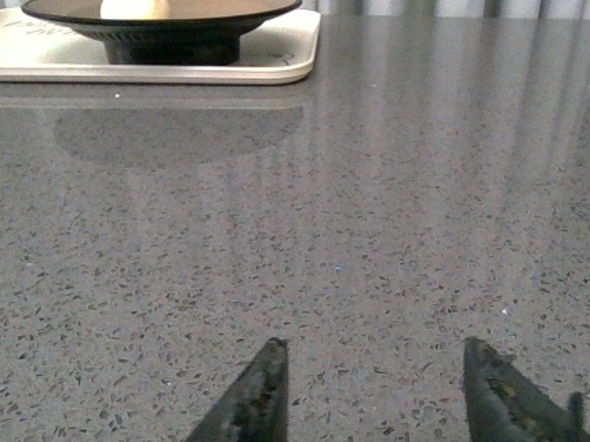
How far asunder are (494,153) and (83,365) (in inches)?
9.35

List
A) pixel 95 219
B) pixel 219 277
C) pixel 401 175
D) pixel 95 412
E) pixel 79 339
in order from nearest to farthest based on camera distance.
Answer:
pixel 95 412
pixel 79 339
pixel 219 277
pixel 95 219
pixel 401 175

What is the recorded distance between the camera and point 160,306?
0.640 ft

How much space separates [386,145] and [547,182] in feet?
0.302

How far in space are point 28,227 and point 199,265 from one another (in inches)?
3.44

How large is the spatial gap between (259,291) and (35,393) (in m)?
0.078

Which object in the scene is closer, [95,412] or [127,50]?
[95,412]

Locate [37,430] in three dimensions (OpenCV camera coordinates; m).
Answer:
(-0.070, 0.057, 0.150)

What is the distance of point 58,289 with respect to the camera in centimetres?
20.5

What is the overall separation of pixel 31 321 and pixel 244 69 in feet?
0.904

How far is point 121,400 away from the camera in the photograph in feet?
0.521

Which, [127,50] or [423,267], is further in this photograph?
[127,50]

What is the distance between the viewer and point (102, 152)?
319 mm

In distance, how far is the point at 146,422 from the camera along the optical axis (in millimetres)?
151

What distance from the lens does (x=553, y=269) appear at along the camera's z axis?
207mm

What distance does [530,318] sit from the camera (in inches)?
7.19

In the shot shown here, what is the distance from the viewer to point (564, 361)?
0.165 metres

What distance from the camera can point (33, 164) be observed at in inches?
12.14

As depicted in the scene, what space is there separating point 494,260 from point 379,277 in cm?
4.8

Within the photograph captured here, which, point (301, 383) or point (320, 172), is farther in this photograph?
point (320, 172)

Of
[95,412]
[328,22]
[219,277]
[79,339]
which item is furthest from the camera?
[328,22]

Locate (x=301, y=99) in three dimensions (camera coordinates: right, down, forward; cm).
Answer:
(0.5, -8.7, 39.6)

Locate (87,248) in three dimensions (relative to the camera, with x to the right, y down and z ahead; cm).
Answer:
(-8.6, 1.1, 23.1)
